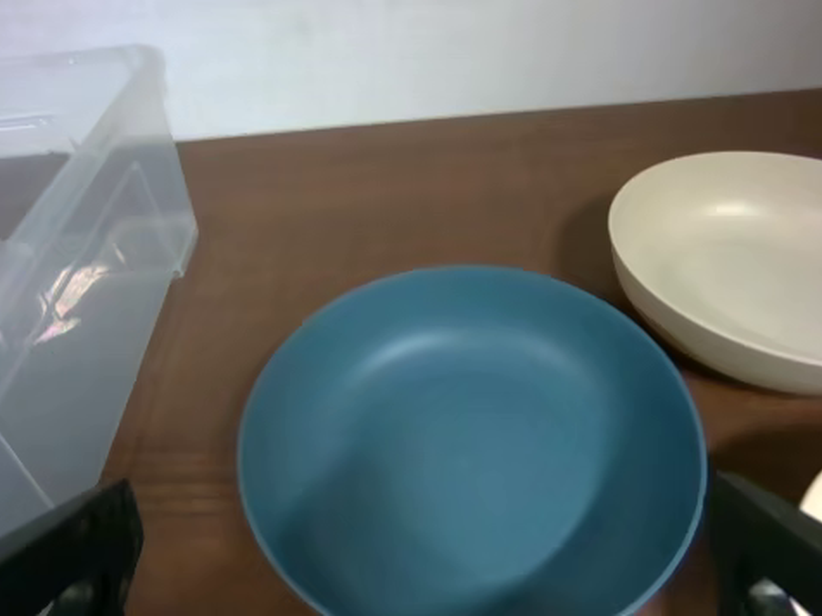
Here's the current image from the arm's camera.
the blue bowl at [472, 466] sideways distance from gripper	3.1 cm to the right
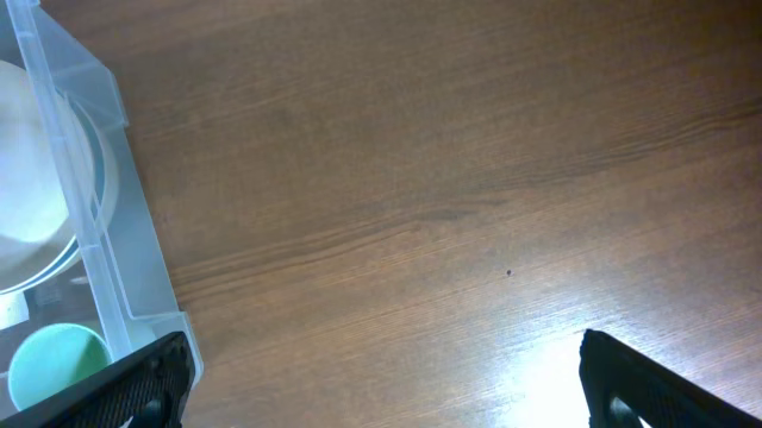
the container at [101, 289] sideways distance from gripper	19.2 cm to the left
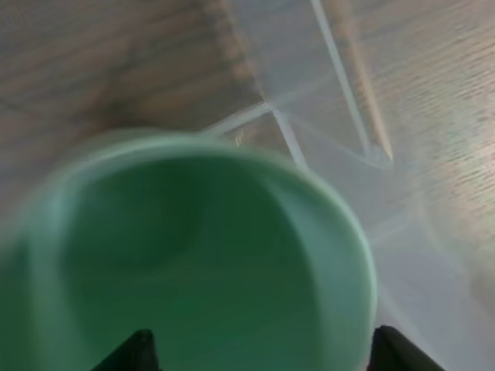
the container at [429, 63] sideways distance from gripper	6.1 cm to the right
